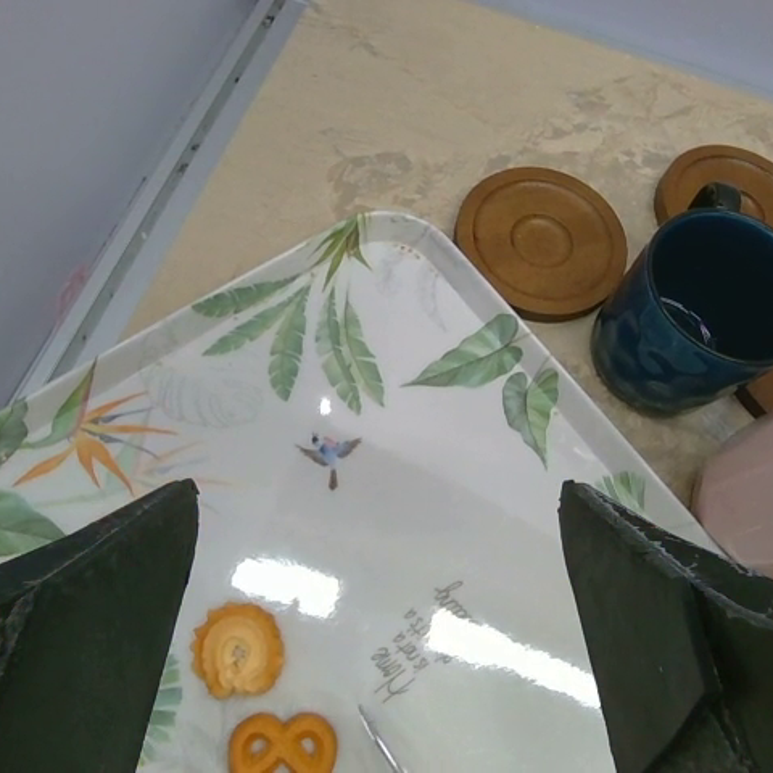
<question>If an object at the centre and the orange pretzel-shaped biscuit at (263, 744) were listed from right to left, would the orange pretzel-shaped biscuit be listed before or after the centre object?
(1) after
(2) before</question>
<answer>1</answer>
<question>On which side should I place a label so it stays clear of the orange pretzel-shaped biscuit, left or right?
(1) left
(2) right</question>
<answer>2</answer>
